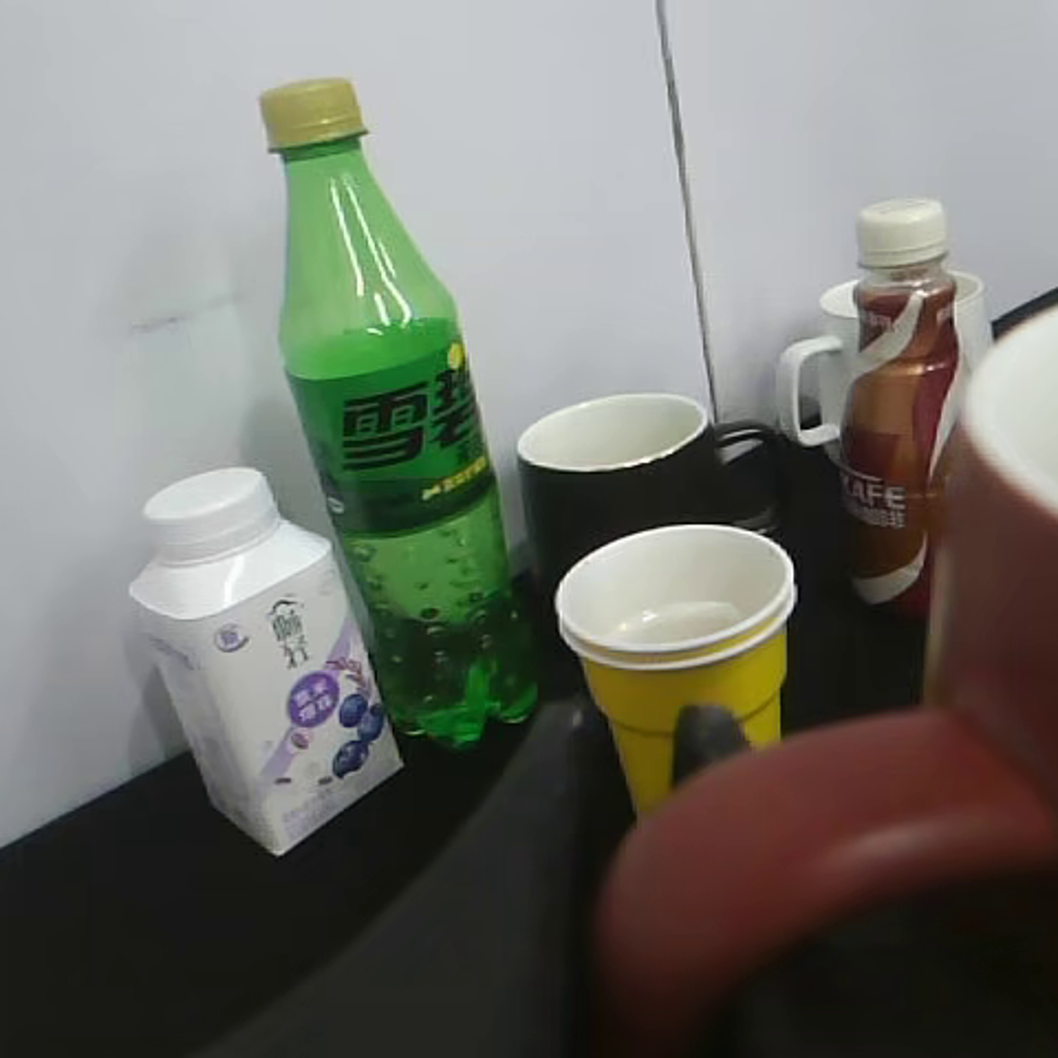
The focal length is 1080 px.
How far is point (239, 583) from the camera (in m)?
0.35
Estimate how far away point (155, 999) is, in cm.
32.1
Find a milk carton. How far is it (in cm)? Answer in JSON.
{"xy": [258, 653], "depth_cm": 35.1}
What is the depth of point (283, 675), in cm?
35.8
